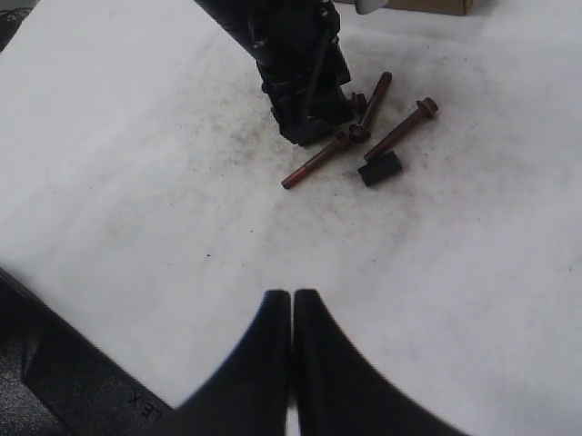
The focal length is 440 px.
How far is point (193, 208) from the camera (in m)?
0.454
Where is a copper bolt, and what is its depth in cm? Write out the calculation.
Location: (340, 143)
Edges: (286, 188), (347, 136)
Span in pixels = sqrt((347 - 286)^2 + (188 - 136)^2) = 80 px
Physical span: about 7.4 cm
Distance = focal length * physical span / span in pixels = 440 * 7.4 / 80 = 40.7 cm
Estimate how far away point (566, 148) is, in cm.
34.1
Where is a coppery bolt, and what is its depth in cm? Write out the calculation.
Location: (427, 109)
Edges: (368, 151), (434, 102)
Span in pixels = sqrt((434 - 368)^2 + (151 - 102)^2) = 82 px
Physical span: about 6.9 cm
Distance = focal length * physical span / span in pixels = 440 * 6.9 / 82 = 37.0 cm
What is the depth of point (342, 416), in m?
0.064
